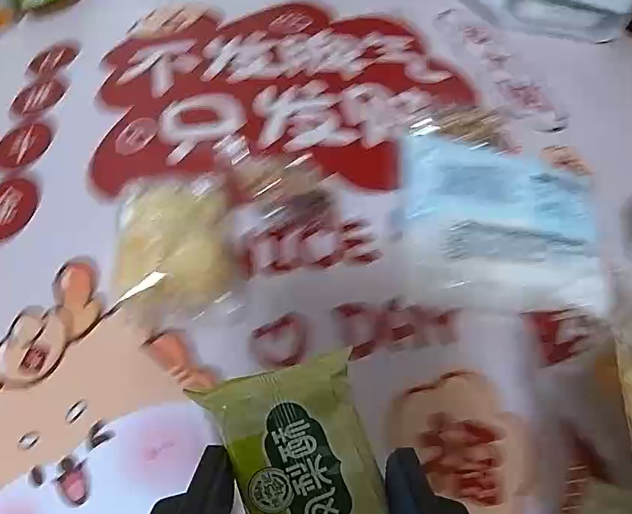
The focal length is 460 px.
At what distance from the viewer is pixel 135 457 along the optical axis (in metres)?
0.20

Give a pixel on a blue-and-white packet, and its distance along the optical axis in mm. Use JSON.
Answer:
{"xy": [495, 211], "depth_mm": 272}

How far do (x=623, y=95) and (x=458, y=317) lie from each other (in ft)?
1.44

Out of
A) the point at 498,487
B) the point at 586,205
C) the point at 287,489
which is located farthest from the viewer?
the point at 586,205

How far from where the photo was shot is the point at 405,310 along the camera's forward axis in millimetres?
257

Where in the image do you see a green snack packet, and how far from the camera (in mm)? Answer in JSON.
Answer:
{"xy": [299, 429], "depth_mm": 108}

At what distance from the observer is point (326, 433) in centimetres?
10.7

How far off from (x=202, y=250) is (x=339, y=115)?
0.570 ft

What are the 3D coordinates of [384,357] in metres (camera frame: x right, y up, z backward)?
(0.037, -0.053, -0.240)

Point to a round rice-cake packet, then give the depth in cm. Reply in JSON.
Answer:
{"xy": [171, 241], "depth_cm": 23.2}

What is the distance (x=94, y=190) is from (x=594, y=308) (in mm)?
333

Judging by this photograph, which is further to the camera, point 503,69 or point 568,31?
point 568,31

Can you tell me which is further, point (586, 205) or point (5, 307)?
point (586, 205)

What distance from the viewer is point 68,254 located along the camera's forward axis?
258mm

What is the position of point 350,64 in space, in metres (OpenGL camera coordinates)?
(0.031, 0.175, -0.392)

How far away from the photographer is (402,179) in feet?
0.98

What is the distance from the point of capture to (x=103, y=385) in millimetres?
215

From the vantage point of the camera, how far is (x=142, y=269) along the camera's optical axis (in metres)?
0.22

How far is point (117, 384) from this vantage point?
8.53 inches

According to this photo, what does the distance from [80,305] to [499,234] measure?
248mm
